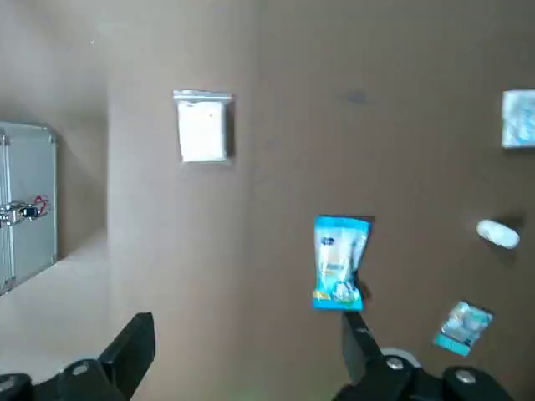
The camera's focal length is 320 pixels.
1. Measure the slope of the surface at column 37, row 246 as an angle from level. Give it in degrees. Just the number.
89
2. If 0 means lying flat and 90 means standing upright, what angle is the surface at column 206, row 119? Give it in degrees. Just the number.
4
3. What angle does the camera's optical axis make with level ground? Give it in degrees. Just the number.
78
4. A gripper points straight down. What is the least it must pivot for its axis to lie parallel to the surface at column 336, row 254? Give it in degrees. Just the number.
81
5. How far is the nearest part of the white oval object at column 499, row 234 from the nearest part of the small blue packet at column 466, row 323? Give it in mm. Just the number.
129
